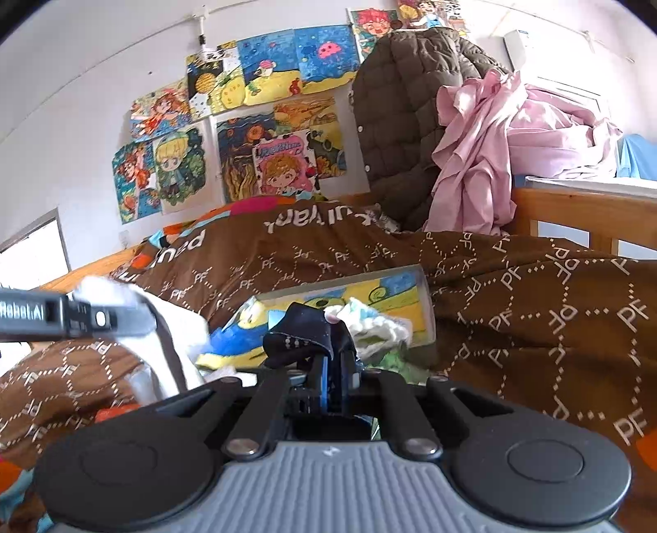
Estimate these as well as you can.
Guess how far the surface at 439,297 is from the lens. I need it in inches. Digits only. 17.7
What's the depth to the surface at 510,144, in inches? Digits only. 18.1
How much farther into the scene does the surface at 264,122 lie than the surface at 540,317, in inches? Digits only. 34.6
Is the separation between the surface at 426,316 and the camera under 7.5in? No.
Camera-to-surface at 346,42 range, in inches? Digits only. 41.0
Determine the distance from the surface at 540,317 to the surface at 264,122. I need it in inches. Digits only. 48.7
